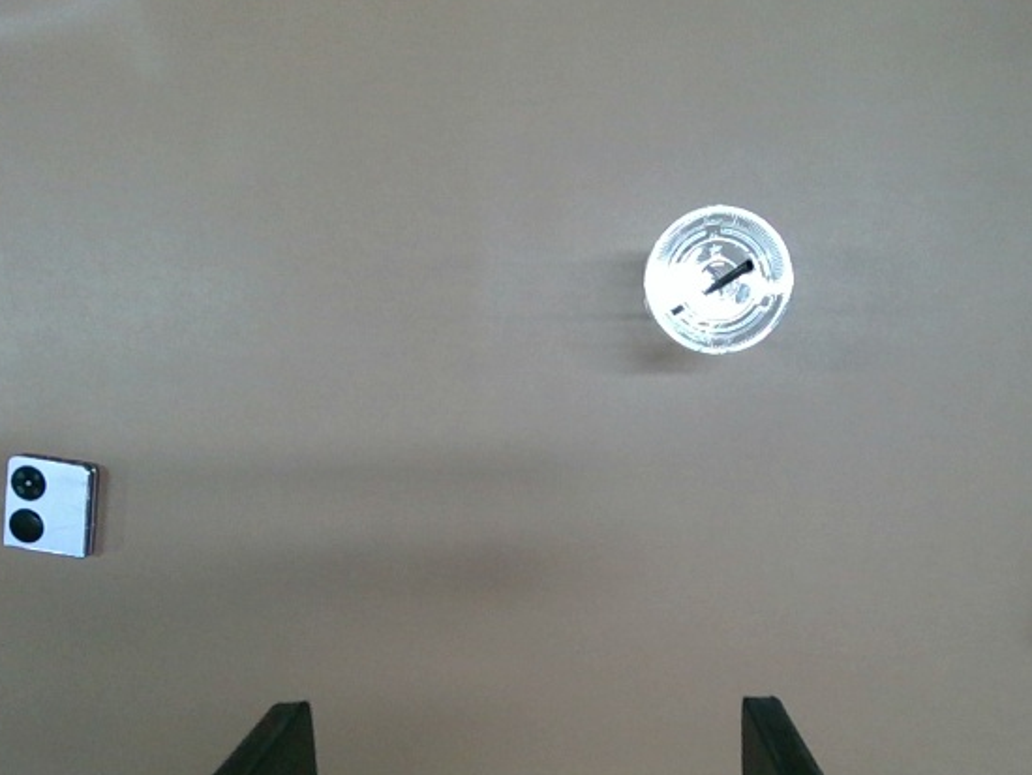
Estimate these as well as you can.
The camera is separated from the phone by 65 centimeters.
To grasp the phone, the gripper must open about 8 centimeters.
